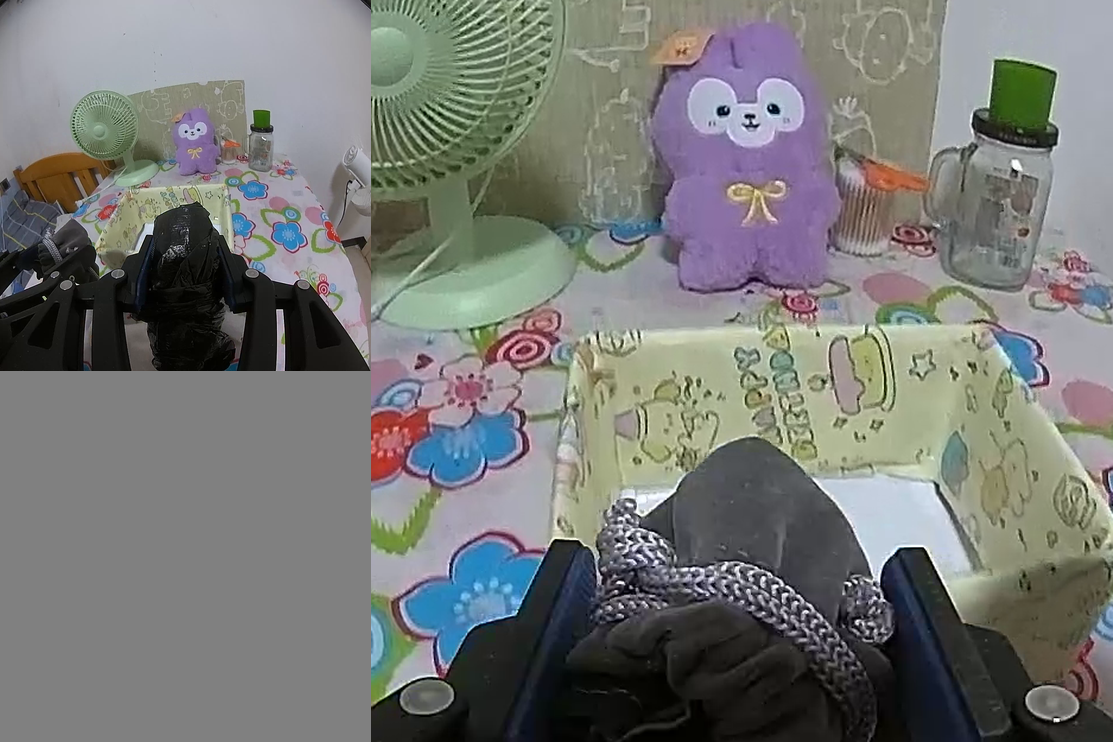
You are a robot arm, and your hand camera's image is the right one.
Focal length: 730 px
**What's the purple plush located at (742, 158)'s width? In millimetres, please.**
132 mm

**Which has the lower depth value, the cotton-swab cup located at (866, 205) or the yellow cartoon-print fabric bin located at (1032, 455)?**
the yellow cartoon-print fabric bin

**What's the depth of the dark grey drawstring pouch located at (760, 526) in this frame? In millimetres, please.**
109 mm

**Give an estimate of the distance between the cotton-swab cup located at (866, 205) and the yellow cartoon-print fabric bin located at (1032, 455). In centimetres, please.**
36.3 cm

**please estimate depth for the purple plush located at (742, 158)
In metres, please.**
0.533 m

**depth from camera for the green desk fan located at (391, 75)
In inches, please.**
14.2 in

